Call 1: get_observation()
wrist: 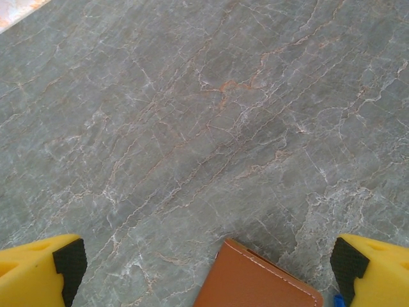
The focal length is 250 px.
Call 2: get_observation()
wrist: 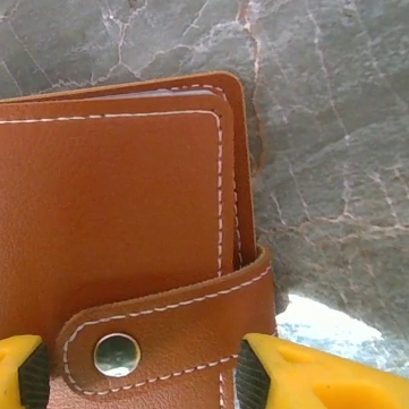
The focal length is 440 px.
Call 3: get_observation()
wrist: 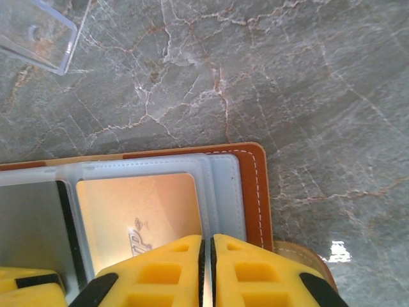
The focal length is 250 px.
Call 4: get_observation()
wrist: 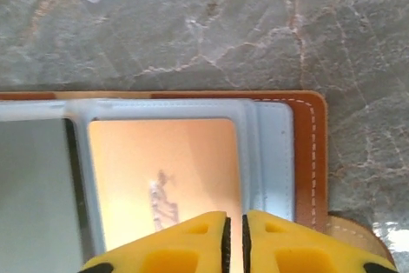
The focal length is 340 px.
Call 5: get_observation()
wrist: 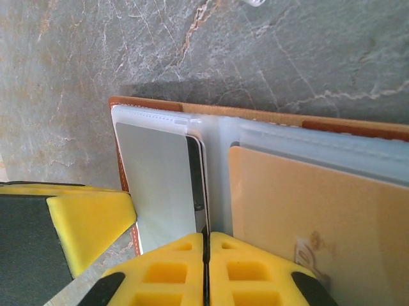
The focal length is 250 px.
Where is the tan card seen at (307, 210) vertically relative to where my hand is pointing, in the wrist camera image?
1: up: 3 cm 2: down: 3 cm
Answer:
1: up: 3 cm
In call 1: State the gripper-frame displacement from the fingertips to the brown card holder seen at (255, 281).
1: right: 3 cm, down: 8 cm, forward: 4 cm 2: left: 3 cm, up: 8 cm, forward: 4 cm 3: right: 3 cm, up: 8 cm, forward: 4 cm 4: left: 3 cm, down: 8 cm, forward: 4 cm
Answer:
1: right: 3 cm, down: 8 cm, forward: 4 cm
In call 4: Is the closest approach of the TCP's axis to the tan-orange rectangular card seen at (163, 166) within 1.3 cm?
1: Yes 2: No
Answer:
2: No
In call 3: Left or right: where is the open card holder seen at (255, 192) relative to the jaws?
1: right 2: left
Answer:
1: right
